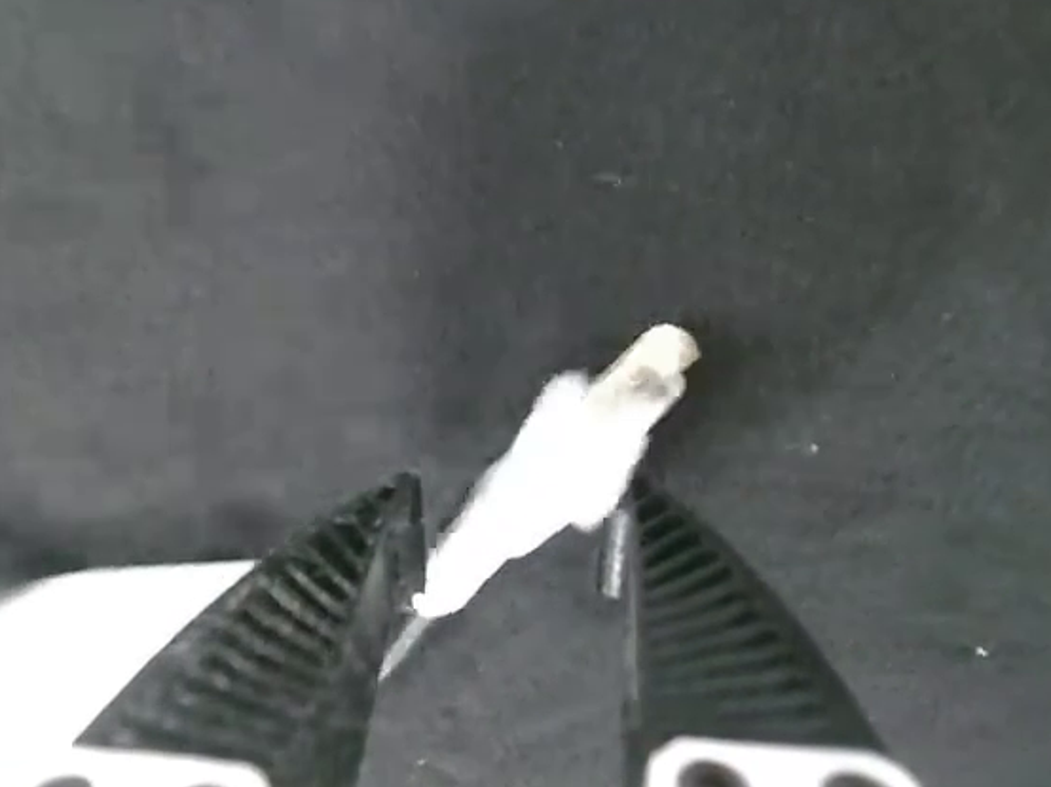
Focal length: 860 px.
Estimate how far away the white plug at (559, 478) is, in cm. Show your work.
Real span ≈ 1.8 cm
Endpoints: (510, 443), (610, 515)
Span in the image = √((610 - 510)² + (515 - 443)²) = 123 px
Depth = focal length × real span / span in the image = 860 × 1.8 / 123 = 12.6 cm
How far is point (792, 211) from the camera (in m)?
0.109
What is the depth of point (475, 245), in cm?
11.4
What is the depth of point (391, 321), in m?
0.120
